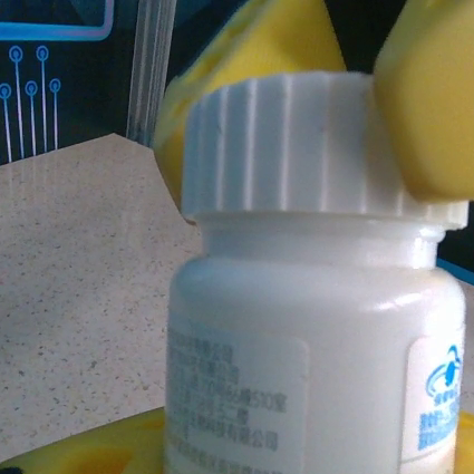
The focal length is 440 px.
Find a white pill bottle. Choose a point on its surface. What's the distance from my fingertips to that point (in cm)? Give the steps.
Where the fingertips would meet: pixel (300, 426), depth ~ 9.3 cm
White pill bottle: pixel (306, 368), depth ~ 5.3 cm
Ahead = object depth - fingertip depth = 5.3 - 9.3 = -4.0 cm
Right of the fingertips ~ 0.0 cm
Down from the fingertips ~ -2.2 cm
Total distance = sqrt(ahead**2 + right**2 + down**2) = sqrt((-4.0)**2 + 0.0**2 + (-2.2)**2) = 4.6 cm
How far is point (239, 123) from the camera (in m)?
0.054
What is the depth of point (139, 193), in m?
0.566
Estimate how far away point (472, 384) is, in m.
0.442
